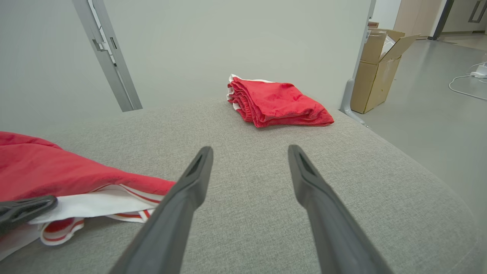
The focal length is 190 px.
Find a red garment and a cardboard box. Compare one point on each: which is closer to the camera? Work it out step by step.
Red garment: pixel (271, 104), depth ~ 32.8 cm
Cardboard box: pixel (379, 63), depth ~ 93.8 cm
Depths: 32.8 < 93.8
Closer to the camera: red garment
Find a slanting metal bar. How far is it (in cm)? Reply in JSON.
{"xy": [134, 98], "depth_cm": 69.8}
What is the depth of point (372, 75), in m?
0.988
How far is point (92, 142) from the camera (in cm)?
31.6
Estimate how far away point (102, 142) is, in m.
0.317
